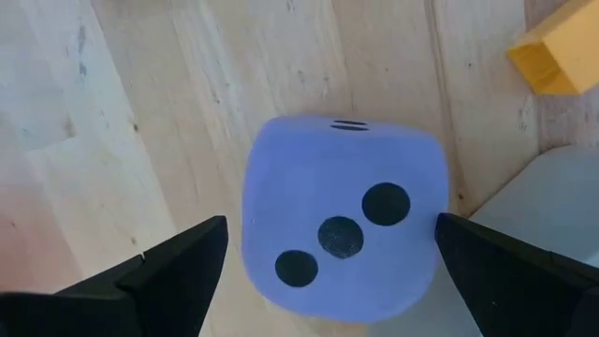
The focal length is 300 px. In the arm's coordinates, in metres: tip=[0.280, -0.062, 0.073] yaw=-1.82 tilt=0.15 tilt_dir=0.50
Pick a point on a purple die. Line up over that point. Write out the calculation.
Purple die: pixel (342, 238)
Going straight down, the gripper lands at: (329, 223)
Error right in the image ≈ 0.005 m
Error up in the image ≈ -0.006 m
Image right, in the arm's axes = (cos(yaw), sin(yaw)) = (cos(-1.82), sin(-1.82)) = (-0.247, -0.969)
Image up, in the arm's axes = (-sin(yaw), cos(yaw)) = (0.969, -0.247)
Move = error right · image right + error up · image up = 0.005 · (-0.247, -0.969) + (-0.006) · (0.969, -0.247) = (-0.007, -0.003) m
Target = tip + move = (0.280, -0.062) + (-0.007, -0.003) = (0.273, -0.065) m
Distance to move = √((-0.007)² + (-0.003)²) = 0.008 m
Already lined up (within 0.02 m)? 0.008 < 0.02, so yes
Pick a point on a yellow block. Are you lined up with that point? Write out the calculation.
Yellow block: pixel (561, 56)
Going straight down, the gripper lands at: (329, 223)
Error right in the image ≈ 0.099 m
Error up in the image ≈ 0.061 m
Image right, in the arm's axes = (cos(yaw), sin(yaw)) = (cos(-1.82), sin(-1.82)) = (-0.247, -0.969)
Image up, in the arm's axes = (-sin(yaw), cos(yaw)) = (0.969, -0.247)
Move = error right · image right + error up · image up = 0.099 · (-0.247, -0.969) + 0.061 · (0.969, -0.247) = (0.035, -0.111) m
Target = tip + move = (0.280, -0.062) + (0.035, -0.111) = (0.315, -0.173) m
Distance to move = √(0.035² + (-0.111)²) = 0.116 m
Lined up (within 0.02 m)? 0.116 ≥ 0.02, so no
